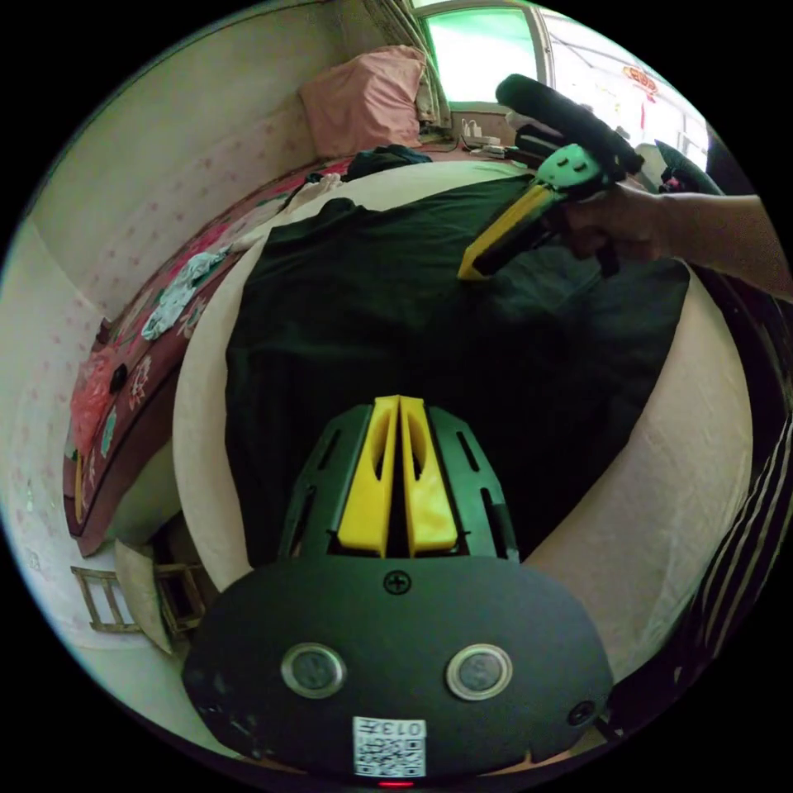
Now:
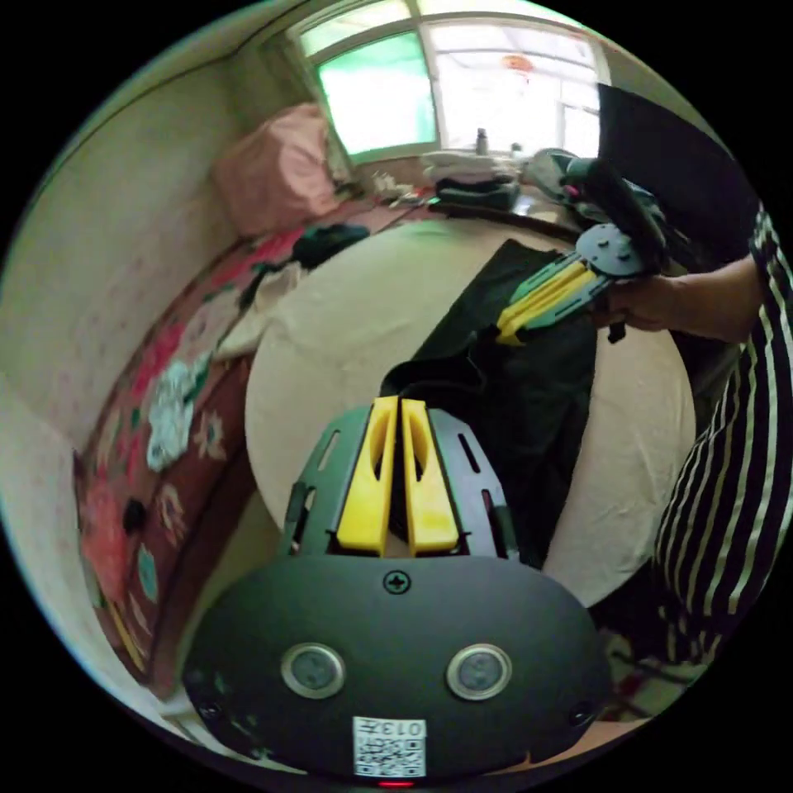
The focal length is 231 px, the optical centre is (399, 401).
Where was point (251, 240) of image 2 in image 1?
[325, 161]
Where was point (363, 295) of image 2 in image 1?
[378, 201]
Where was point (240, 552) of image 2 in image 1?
hidden
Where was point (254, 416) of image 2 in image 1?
[215, 298]
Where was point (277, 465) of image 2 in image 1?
[202, 346]
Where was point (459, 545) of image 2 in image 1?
on the gripper
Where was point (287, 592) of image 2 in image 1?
on the gripper
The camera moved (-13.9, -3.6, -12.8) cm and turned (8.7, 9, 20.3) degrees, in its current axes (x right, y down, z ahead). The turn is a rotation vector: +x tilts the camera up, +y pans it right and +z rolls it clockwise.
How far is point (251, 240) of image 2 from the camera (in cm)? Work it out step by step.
Same point in image 1: (325, 161)
Lens distortion: too large to triangulate
Estimated depth ~ 134.3 cm
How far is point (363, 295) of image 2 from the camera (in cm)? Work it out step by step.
Same point in image 1: (378, 201)
Lens distortion: too large to triangulate
Estimated depth ~ 51.2 cm
